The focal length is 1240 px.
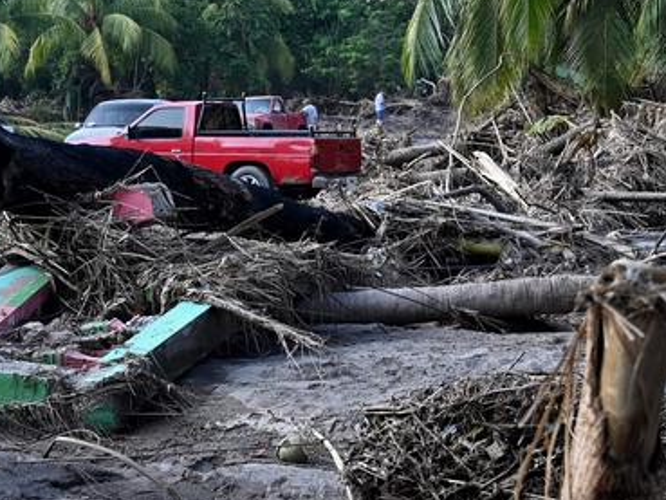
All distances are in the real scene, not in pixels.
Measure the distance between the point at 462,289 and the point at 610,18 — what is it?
26.9ft

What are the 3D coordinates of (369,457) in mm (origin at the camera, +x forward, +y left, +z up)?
(4805, -139, -806)

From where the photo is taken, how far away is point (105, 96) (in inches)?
1813

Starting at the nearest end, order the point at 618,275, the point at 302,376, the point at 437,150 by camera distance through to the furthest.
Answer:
the point at 618,275 < the point at 302,376 < the point at 437,150

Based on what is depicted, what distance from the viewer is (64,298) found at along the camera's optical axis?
9.65 metres

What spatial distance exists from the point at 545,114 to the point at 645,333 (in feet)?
64.4

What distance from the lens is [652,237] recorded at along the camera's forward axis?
1233 cm

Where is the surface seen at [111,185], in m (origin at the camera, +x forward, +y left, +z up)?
(10.02, 1.80, 0.53)

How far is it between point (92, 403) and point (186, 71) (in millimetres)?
41081

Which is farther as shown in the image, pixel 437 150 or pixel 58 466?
pixel 437 150

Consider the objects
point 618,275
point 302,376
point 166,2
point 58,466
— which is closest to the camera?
point 618,275

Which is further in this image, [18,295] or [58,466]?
[18,295]

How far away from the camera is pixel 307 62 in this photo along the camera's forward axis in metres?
52.9

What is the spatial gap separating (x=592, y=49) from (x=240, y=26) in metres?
31.9

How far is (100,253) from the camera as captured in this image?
9.45 metres

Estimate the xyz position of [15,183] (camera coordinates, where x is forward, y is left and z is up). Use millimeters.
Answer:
(9363, 2408, 506)

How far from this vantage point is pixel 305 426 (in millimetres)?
7174

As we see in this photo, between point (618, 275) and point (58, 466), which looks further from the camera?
point (58, 466)

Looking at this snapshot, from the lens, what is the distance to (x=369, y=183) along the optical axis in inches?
615

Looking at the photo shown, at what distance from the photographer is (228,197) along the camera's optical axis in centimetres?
1080

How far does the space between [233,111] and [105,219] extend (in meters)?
11.5

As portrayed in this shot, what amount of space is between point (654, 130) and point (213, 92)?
36.3m

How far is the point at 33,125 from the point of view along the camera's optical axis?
30152 millimetres
